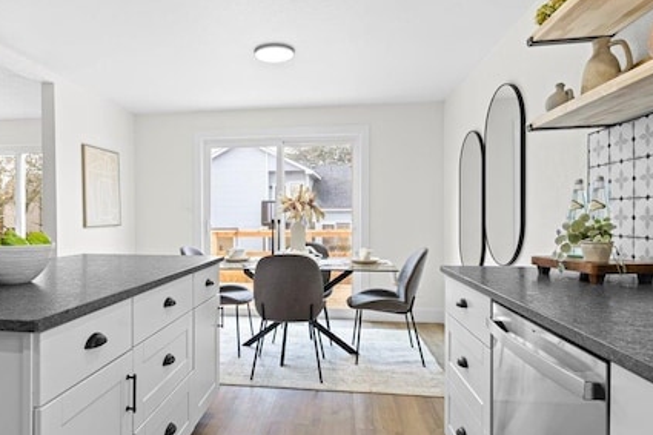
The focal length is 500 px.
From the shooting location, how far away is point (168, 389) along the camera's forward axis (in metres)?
1.98

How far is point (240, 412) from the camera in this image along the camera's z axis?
2816 mm

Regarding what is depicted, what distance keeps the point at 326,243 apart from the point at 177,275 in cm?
361

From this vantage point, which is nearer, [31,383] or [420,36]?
[31,383]

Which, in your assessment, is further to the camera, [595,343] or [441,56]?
[441,56]

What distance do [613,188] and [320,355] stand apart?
97.3 inches

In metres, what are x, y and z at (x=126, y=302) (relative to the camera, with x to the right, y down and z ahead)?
(-0.67, 0.28, 1.61)

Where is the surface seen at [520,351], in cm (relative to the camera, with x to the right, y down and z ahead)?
(52, 36, 142)

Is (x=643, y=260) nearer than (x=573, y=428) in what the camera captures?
No

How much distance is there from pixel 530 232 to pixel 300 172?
313 cm

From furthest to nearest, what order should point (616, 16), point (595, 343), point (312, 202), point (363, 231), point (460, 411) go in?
point (363, 231), point (312, 202), point (460, 411), point (616, 16), point (595, 343)

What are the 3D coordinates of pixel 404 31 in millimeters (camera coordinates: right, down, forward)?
(498, -1213, 3345)

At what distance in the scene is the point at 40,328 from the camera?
1.11m

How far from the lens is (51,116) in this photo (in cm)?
397

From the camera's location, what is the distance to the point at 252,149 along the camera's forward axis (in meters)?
5.64

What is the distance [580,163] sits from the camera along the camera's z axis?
2390 mm

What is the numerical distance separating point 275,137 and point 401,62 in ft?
6.43

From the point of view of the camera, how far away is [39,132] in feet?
19.6

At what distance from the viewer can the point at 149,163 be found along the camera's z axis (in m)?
5.60

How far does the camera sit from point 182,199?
558 cm

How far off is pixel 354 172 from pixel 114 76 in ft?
8.71

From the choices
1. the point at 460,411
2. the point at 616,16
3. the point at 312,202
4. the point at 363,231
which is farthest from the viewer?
the point at 363,231

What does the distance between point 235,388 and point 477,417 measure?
1.79 m
